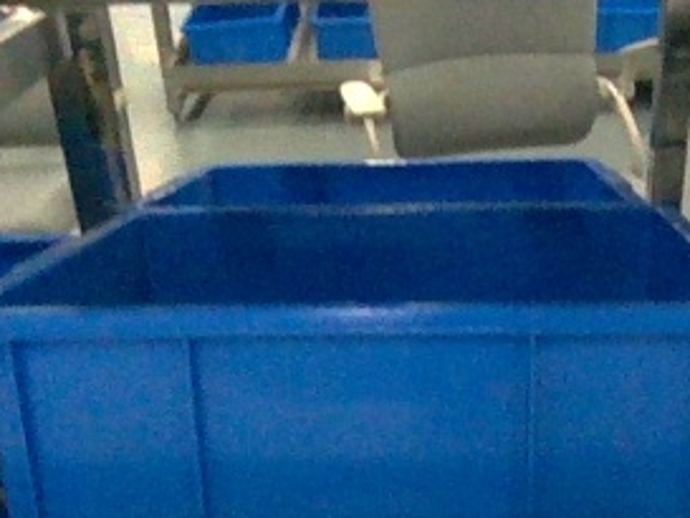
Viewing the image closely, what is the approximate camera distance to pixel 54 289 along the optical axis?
715mm

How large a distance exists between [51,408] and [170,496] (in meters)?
0.084

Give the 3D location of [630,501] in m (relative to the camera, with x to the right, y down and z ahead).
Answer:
(0.169, 0.143, 0.577)

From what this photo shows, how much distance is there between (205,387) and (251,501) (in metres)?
0.076

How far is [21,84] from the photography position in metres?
1.079

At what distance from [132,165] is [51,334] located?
0.692m

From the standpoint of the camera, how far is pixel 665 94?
43.30 inches

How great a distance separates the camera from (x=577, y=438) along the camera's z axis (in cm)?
56.7

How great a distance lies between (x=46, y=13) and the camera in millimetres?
1124

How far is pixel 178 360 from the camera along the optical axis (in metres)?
0.574

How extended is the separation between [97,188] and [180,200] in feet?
0.616

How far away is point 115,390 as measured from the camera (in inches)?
23.08

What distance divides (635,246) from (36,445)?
19.88 inches

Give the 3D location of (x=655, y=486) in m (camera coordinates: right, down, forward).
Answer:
(0.183, 0.133, 0.574)

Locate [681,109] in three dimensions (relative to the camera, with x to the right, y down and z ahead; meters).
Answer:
(0.371, -0.166, 1.108)

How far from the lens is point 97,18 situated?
115.6 cm

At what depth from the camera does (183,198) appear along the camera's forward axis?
3.585 feet
